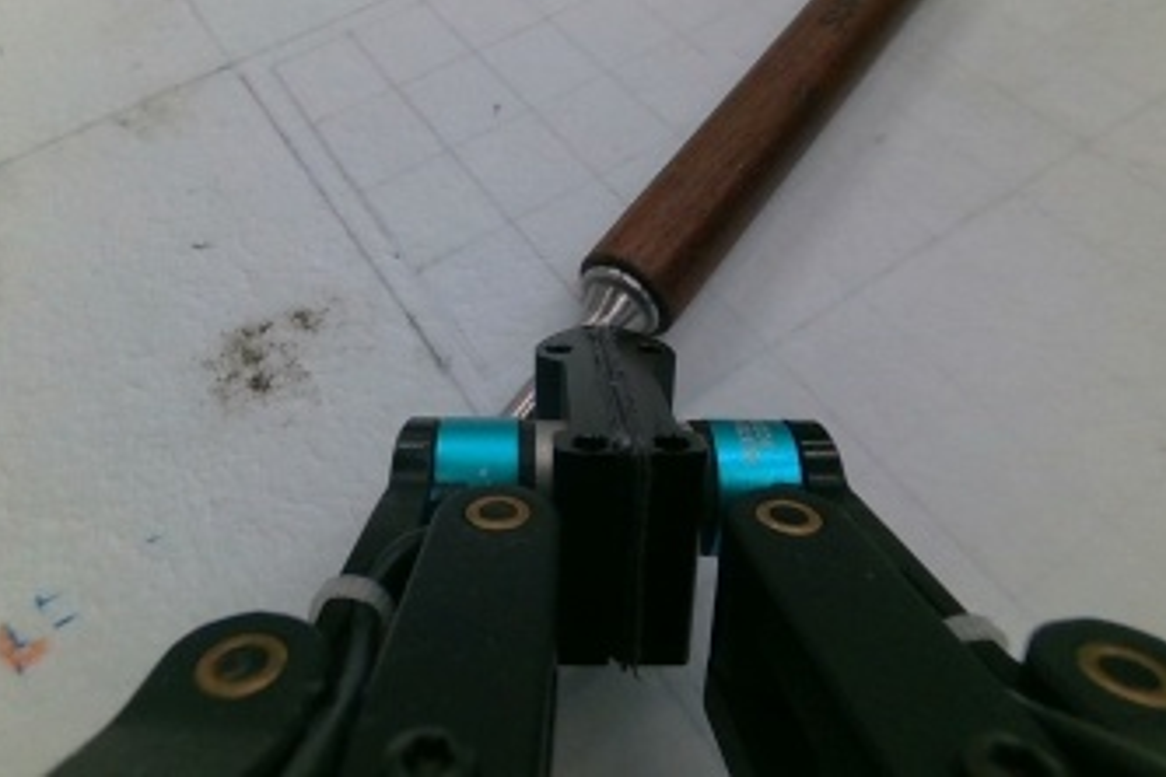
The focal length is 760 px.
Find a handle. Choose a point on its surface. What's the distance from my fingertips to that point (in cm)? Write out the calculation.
Where the fingertips would meet: pixel (590, 406), depth ≈ 11.4 cm
Handle: pixel (754, 148), depth ≈ 12.8 cm
Forward = object depth - fingertip depth = 12.8 - 11.4 = 1.4 cm
Right of the fingertips ≈ 2.9 cm
Down from the fingertips ≈ -4.2 cm
Straight-line distance = √(forward² + right² + down²) = √(1.4² + 2.9² + (-4.2)²) = 5.3 cm
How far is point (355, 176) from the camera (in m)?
0.151
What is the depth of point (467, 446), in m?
0.082
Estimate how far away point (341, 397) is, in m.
0.124
